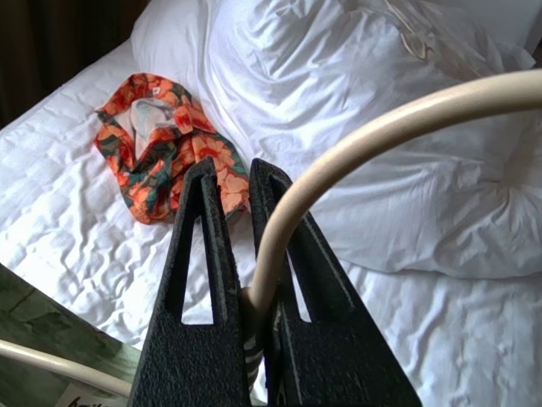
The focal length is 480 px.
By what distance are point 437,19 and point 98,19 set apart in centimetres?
142.2

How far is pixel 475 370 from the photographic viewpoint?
0.866m

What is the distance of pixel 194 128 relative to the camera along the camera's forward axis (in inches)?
37.74

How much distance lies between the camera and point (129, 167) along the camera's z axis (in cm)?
96.5

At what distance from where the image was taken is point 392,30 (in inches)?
35.77

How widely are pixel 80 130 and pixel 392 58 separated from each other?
2.200 feet

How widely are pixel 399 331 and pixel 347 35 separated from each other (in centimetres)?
53.7

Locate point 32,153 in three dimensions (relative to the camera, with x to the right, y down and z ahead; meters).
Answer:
(-0.510, -0.107, 0.959)

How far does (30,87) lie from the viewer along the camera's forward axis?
1798 millimetres

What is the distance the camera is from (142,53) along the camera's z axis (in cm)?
118.6

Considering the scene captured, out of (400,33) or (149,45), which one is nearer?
(400,33)

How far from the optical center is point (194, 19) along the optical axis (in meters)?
1.092

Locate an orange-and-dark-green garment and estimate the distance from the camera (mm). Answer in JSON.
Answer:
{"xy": [160, 147], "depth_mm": 911}

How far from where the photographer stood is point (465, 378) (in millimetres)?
849

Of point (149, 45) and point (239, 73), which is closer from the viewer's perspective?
point (239, 73)

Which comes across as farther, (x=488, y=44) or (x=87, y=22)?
(x=87, y=22)

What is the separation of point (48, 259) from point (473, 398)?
74.6cm

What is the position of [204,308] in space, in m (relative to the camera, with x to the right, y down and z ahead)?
(-0.119, 0.180, 0.832)
